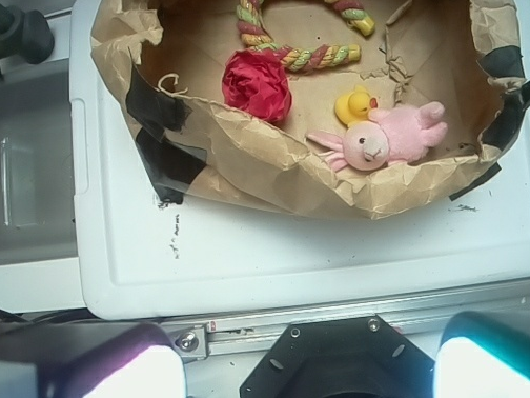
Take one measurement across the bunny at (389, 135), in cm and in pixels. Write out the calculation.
Actual size ≈ 8.8 cm
Opposite edges: (329, 147), (446, 125)
Size in the image = √((446 − 329)² + (147 − 125)²) = 119 px
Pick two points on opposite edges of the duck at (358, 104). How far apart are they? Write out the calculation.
Actual size ≈ 2.9 cm
Opposite edges: (339, 117), (370, 97)
Size in the image = √((370 − 339)² + (117 − 97)²) = 37 px
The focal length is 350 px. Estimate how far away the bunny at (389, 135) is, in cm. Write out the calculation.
Distance = focal length × actual size / size in the image = 350 × 8.8 / 119 = 25.9 cm
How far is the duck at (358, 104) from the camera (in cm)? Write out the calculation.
Distance = focal length × actual size / size in the image = 350 × 2.9 / 37 = 27.4 cm
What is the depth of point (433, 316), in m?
0.278
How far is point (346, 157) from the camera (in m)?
0.266
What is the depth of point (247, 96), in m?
0.247
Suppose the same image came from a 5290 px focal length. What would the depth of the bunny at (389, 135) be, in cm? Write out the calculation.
Distance = focal length × actual size / size in the image = 5290 × 8.8 / 119 = 391.2 cm
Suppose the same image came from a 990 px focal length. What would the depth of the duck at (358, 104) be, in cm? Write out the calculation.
Distance = focal length × actual size / size in the image = 990 × 2.9 / 37 = 77.6 cm
